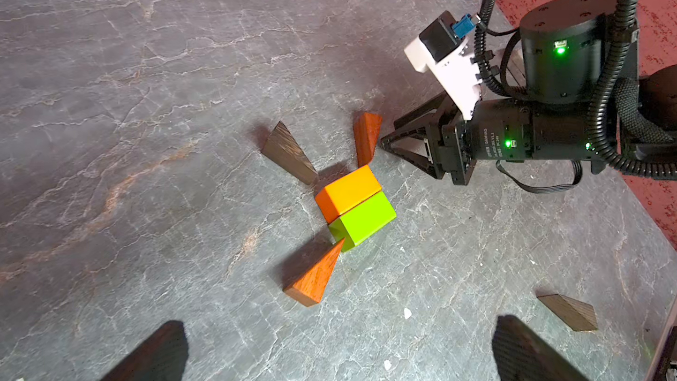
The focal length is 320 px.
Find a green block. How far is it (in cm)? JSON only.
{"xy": [367, 218], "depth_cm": 31.0}
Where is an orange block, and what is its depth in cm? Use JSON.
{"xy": [358, 186], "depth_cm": 32.2}
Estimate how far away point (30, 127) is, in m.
0.251
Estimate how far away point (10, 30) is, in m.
0.276
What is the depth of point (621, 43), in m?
0.206
